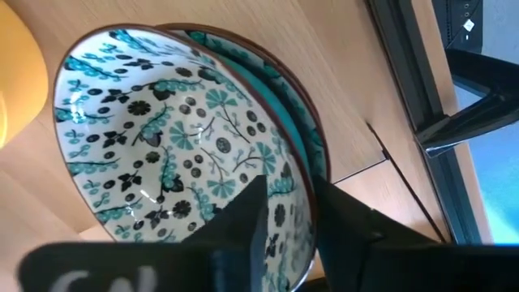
Operator: Estimate the left/right move needed to align the gripper with the plain yellow mini bowl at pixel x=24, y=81. Answer in cm. Just the number. Use signs: + is right.
Robot: -15.5
Operator: Along the approach axis, how far is the plain yellow mini bowl ahead of the jaws? Answer in cm. Just the number.
Robot: 6.9
